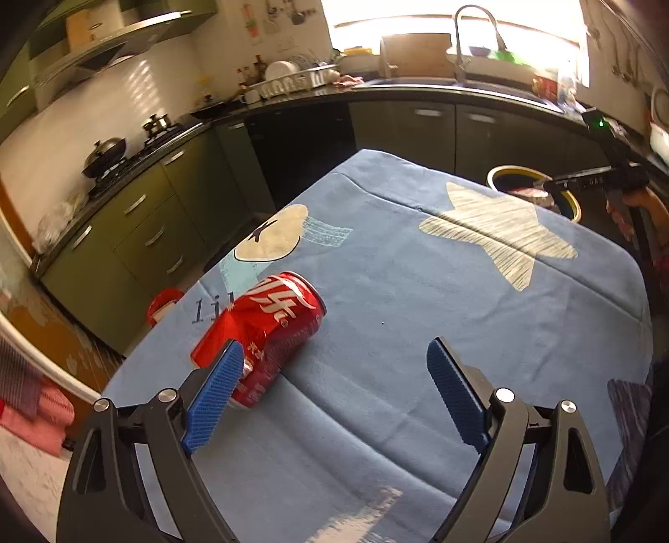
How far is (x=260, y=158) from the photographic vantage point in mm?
1255

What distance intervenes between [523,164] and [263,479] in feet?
3.379

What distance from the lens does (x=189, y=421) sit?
6.0 centimetres

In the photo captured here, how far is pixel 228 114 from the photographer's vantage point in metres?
1.157

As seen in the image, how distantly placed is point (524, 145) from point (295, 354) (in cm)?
92.4

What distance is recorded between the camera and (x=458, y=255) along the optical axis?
10.32 inches

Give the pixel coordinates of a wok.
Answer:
(105, 155)

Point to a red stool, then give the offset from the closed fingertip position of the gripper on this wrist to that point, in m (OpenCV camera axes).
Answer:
(161, 303), offset (-0.877, 0.109, 0.982)

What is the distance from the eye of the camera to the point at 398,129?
818 millimetres

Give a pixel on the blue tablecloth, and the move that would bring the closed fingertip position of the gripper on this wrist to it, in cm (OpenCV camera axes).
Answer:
(397, 293), offset (6.4, -1.8, 11.5)

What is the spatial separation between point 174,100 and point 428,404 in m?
2.156

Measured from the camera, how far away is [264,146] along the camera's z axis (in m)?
1.178

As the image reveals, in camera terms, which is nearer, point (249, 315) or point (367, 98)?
point (249, 315)

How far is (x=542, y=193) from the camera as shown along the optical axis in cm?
38.9

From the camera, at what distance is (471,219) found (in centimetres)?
29.6

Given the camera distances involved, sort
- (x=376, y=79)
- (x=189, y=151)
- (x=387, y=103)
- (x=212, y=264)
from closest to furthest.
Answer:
(x=387, y=103), (x=376, y=79), (x=189, y=151), (x=212, y=264)

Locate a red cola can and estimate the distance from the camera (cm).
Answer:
[261,334], 16.7 cm

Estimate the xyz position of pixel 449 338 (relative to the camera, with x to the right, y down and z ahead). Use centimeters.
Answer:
(10.1, 5.4, 20.2)

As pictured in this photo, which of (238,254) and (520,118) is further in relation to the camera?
(520,118)

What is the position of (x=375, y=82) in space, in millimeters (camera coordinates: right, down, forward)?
(197, -881, 916)
